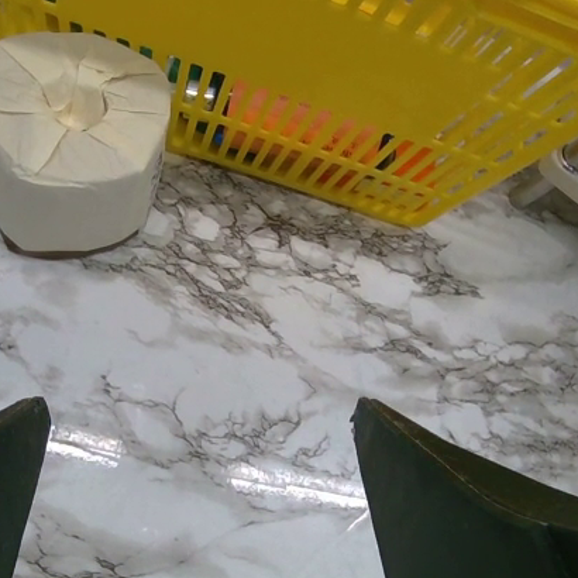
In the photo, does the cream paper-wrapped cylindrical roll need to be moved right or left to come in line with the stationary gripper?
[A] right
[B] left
[A]
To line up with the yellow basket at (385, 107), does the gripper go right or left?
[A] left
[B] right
[B]
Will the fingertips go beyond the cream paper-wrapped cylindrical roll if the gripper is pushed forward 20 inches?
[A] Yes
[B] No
[A]
